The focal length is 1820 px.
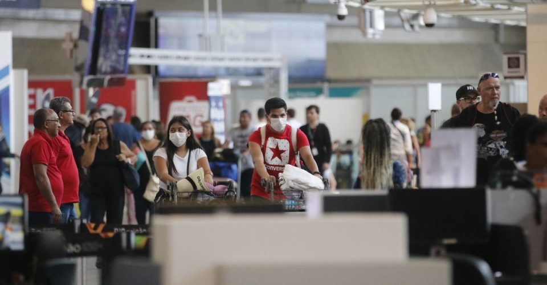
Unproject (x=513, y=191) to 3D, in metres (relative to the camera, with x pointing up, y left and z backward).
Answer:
(-0.23, -1.10, -8.33)

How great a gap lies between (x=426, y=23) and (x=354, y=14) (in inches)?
1078

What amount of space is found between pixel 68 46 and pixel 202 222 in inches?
918

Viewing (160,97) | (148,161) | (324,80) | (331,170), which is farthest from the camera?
(324,80)

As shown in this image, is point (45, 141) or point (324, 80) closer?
point (45, 141)

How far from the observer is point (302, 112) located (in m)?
42.7

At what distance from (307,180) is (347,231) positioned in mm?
7446

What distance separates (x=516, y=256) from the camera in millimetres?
7978

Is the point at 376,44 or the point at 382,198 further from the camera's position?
the point at 376,44

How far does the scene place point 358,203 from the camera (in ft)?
28.0

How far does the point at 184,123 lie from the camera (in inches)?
592

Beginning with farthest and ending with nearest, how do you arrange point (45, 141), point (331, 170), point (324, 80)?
point (324, 80) > point (331, 170) > point (45, 141)

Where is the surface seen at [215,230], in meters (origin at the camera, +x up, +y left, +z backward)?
(-0.28, 0.19, -5.79)

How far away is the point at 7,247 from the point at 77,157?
1145 cm

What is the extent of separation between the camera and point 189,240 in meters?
5.75

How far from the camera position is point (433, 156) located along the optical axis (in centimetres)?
828

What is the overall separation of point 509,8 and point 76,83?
6.42 meters

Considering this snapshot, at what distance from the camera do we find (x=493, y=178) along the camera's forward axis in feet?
28.9

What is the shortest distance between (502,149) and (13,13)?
35196 mm

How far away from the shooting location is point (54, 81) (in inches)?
1562

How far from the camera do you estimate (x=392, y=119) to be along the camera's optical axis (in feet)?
88.6

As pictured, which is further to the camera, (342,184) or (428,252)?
(342,184)

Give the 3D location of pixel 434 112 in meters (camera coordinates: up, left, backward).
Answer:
(0.31, -1.64, -18.53)
